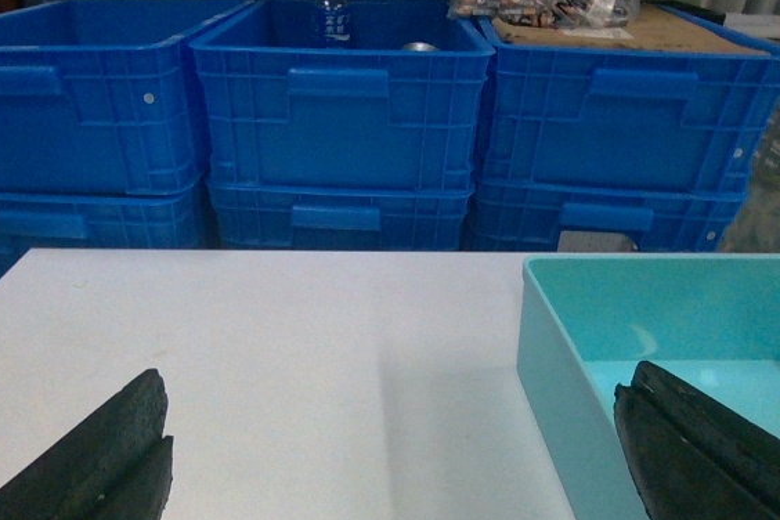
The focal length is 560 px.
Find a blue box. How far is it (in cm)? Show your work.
Location: (304, 219)
Opposite edges: (216, 214), (462, 223)
Span in the image = sqrt((462 - 216)^2 + (223 - 214)^2) = 246 px
True span: about 29.5 cm
Distance = focal length * true span / span in the image = 560 * 29.5 / 246 = 67.2 cm
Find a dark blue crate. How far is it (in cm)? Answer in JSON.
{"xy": [664, 122], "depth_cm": 61.7}
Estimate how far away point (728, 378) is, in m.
0.450
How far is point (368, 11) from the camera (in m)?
0.931
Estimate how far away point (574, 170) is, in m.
0.660
